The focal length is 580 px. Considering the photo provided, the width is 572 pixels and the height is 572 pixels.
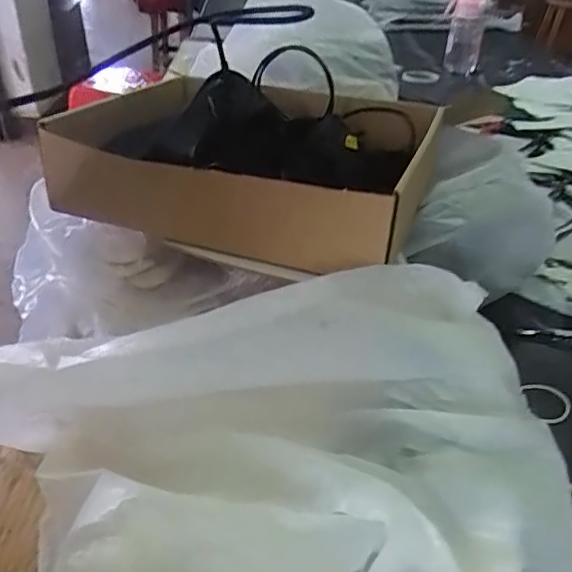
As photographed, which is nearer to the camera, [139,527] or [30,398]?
[139,527]

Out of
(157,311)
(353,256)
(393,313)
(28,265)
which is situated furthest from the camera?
(28,265)

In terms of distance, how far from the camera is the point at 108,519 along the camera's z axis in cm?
29.4

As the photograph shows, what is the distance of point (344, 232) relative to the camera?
451 millimetres

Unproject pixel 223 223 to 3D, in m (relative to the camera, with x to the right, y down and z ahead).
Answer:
(-0.053, -0.052, 0.491)

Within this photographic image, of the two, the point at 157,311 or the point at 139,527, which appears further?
the point at 157,311

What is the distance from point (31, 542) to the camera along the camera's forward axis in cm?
36.7

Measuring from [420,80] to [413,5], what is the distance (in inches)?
30.03

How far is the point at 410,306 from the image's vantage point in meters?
0.434

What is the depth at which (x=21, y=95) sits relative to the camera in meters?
2.609

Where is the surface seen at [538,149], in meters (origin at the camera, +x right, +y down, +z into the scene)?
(0.445, -0.240, 1.015)

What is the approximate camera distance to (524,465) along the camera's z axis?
1.176ft

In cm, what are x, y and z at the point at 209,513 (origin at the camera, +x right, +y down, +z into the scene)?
(-4.0, 12.0, 30.0)

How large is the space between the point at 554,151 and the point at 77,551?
978mm

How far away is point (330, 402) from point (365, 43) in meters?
0.829

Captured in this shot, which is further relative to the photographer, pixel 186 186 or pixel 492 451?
pixel 186 186

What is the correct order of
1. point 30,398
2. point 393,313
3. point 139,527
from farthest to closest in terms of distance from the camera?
point 393,313 → point 30,398 → point 139,527

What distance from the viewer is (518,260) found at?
1.821 feet

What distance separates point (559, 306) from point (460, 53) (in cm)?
95.7

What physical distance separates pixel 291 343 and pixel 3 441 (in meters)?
0.211

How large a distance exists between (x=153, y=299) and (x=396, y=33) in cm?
171.9

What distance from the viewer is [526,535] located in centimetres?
32.2

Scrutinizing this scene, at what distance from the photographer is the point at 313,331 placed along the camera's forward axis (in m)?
0.387
